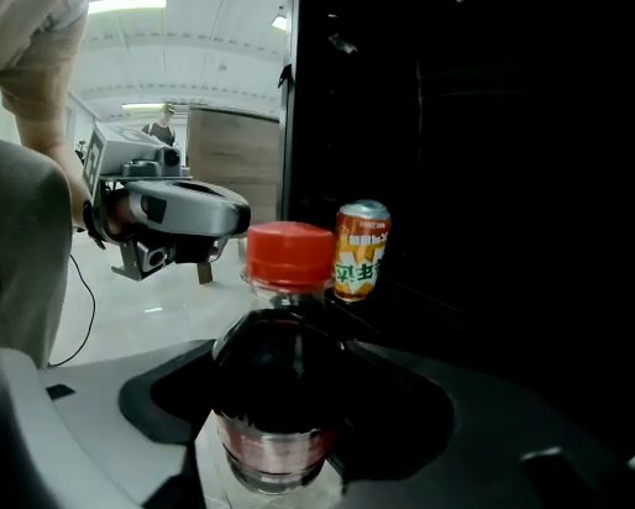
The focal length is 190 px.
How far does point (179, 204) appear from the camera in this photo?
107 mm

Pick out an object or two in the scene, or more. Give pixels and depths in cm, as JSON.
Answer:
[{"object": "red cap", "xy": [290, 256], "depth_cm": 7.9}, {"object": "soda bottle", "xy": [279, 388], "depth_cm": 8.0}]

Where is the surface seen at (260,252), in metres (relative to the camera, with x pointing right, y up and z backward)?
(-0.026, 0.001, -0.082)

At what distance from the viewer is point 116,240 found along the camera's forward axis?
0.384 ft

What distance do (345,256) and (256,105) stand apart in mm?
4583

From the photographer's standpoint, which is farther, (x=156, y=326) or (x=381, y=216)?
(x=156, y=326)

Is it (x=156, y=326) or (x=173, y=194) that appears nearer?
(x=173, y=194)

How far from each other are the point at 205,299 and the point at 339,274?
1.950 ft

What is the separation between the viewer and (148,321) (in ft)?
1.394

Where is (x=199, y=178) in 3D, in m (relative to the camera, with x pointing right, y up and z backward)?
(-0.443, 0.295, -0.594)

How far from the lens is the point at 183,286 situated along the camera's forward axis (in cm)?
64.4

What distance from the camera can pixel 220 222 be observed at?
0.377ft

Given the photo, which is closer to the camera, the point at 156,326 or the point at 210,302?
the point at 156,326

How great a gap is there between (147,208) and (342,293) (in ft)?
0.718

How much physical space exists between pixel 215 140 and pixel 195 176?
16.2 cm

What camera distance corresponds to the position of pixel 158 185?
0.112 meters

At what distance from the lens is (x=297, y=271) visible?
0.080m

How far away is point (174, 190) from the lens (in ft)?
0.352
